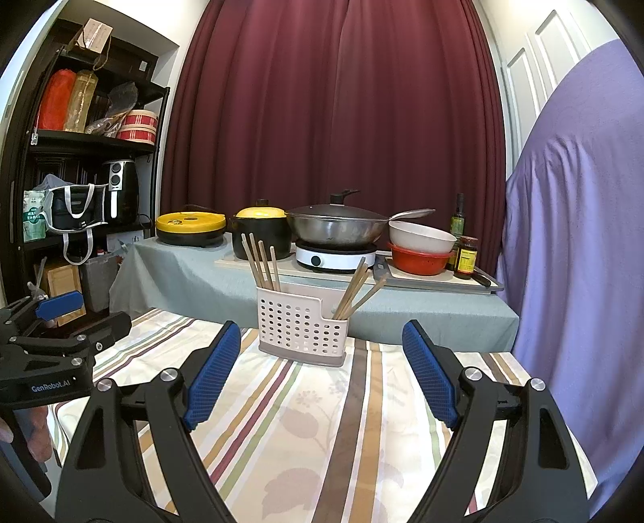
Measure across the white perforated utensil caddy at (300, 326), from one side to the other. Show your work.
True size ≈ 15.8 cm
Edge pixels: (297, 360), (304, 285)
Apparent size = √((304 - 297)² + (360 - 285)²) = 75 px
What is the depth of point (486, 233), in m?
0.830
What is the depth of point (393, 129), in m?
0.975
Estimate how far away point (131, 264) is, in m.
0.756
